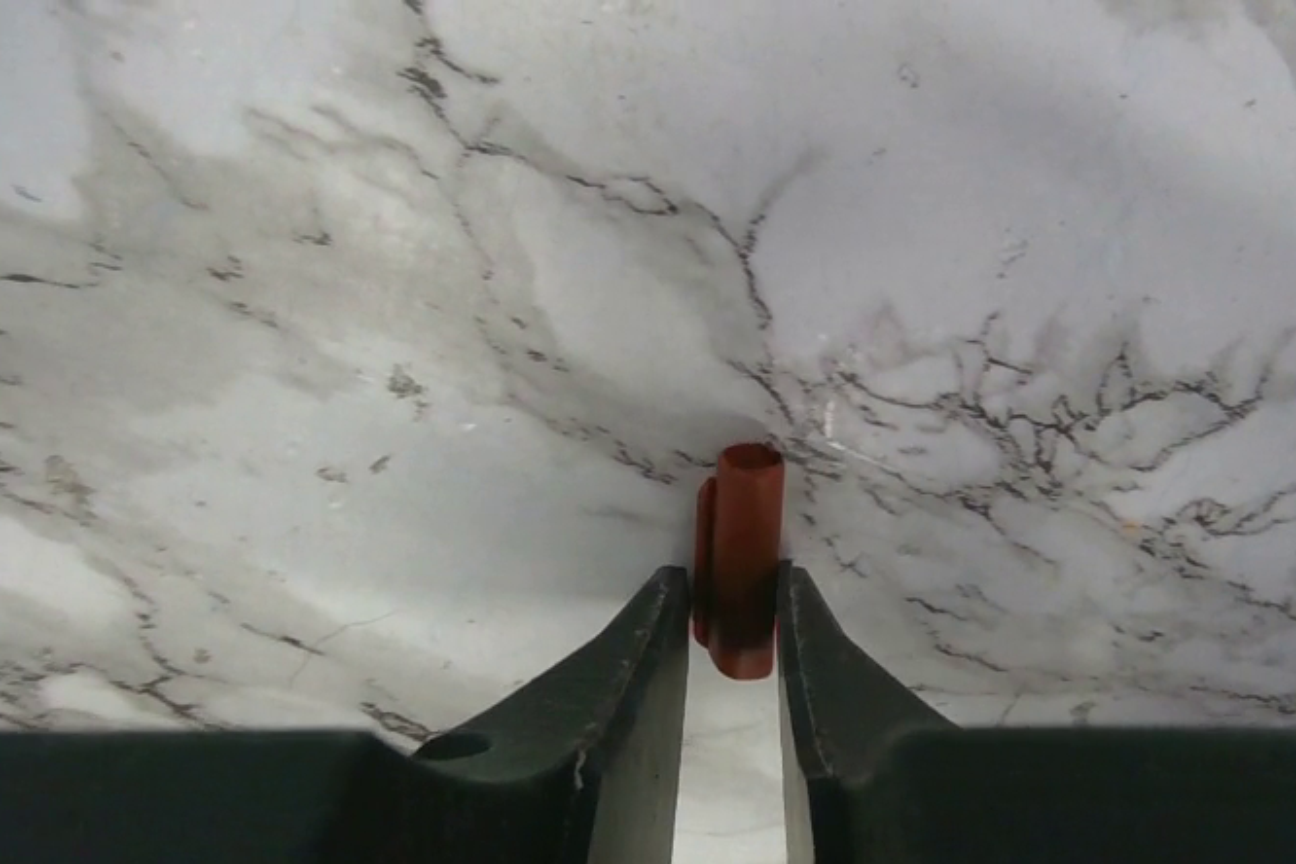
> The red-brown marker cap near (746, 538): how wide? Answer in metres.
0.015
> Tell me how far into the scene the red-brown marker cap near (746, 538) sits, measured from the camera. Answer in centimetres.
14.1
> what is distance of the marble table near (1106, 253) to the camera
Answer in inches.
5.2
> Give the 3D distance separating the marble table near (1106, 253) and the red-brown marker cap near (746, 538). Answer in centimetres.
7.4
